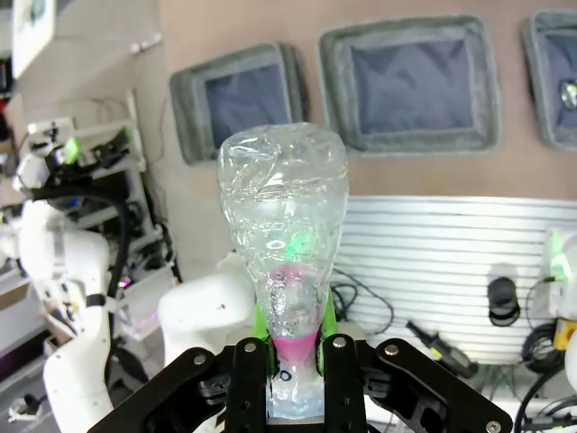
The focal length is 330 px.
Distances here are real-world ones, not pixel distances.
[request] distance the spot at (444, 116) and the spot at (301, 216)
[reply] 51.4cm
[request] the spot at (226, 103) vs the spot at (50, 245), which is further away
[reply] The spot at (226, 103)
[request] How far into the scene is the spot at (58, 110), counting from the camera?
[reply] 256.6cm
